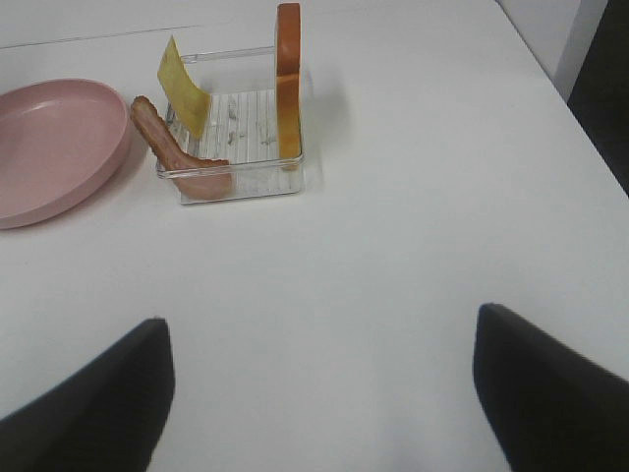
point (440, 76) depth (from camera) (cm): 57.1
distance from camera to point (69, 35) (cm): 68.3
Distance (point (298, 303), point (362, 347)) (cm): 6.2
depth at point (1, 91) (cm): 60.7
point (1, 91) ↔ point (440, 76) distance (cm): 53.0
